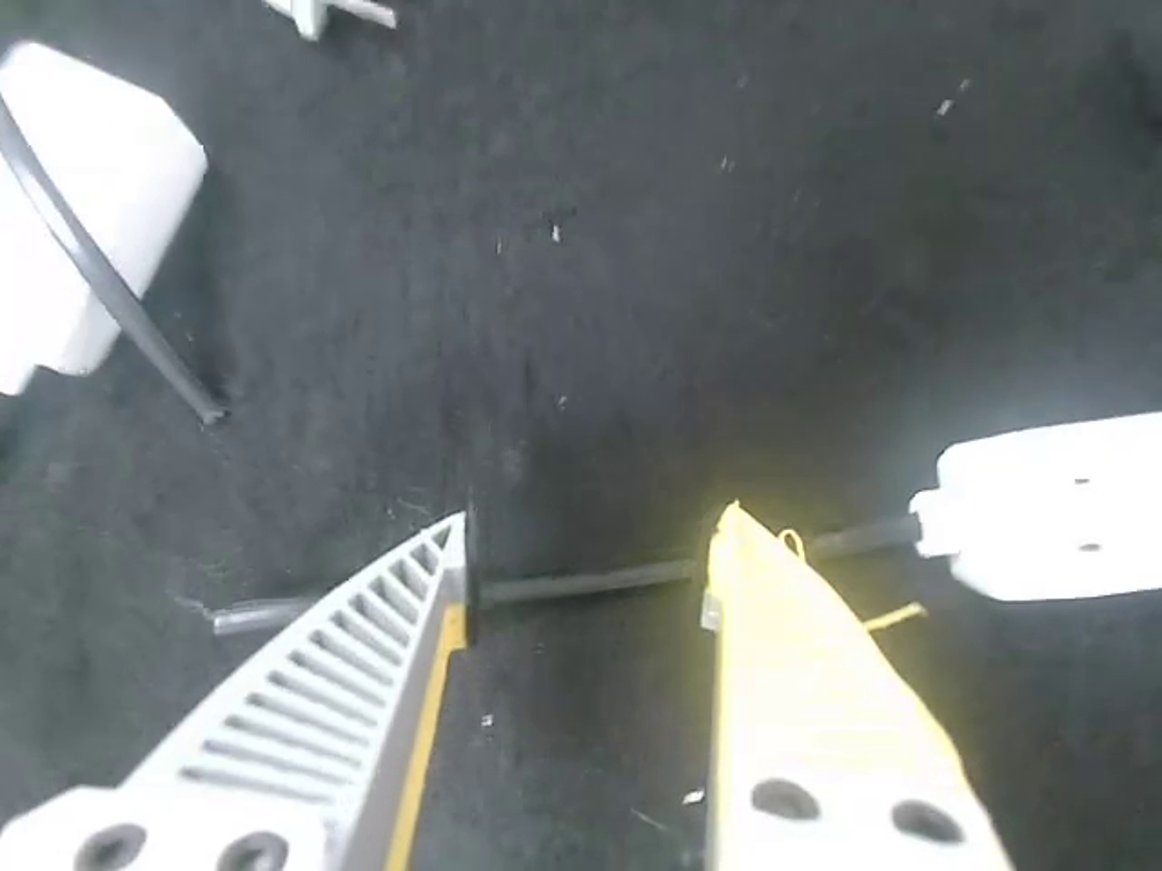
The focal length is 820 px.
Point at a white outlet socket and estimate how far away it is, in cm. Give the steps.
Pixel: (1053, 510)
Edge pixels: (1032, 429), (1050, 599)
Apparent span = sqrt((1050 - 1032)^2 + (599 - 429)^2) = 171 px
Real span ≈ 3.1 cm
Depth = focal length * real span / apparent span = 820 * 3.1 / 171 = 14.9 cm
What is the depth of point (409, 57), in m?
0.17
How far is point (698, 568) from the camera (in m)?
0.16
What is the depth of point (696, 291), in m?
0.17
